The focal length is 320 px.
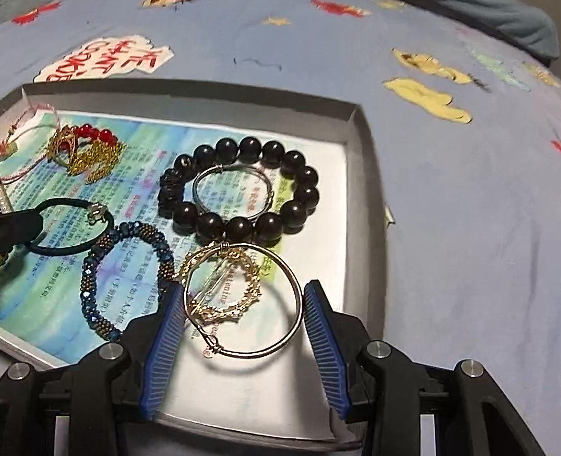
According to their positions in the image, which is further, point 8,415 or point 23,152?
point 23,152

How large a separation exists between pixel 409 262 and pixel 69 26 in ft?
1.907

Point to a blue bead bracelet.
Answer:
(90, 283)

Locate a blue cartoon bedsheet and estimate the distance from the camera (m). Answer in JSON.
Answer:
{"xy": [481, 210], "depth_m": 0.199}

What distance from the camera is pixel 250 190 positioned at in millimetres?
183

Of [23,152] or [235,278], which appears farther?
[23,152]

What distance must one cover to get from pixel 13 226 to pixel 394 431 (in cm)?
17.1

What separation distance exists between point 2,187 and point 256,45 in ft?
1.021

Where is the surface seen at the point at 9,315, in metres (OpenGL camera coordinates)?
(-0.131, -0.046, -0.112)

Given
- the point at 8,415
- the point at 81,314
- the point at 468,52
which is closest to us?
the point at 8,415

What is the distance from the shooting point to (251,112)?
209 millimetres

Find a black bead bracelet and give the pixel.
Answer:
(241, 230)

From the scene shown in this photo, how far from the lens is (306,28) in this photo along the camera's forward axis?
0.409 metres

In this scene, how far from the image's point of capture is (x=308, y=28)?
0.409 m

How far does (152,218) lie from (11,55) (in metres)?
0.428

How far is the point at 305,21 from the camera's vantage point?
437mm

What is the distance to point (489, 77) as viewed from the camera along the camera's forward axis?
0.411 m

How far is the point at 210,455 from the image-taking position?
0.095 metres

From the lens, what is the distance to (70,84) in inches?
7.96

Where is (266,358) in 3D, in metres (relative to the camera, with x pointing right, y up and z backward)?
(-0.005, -0.053, -0.125)
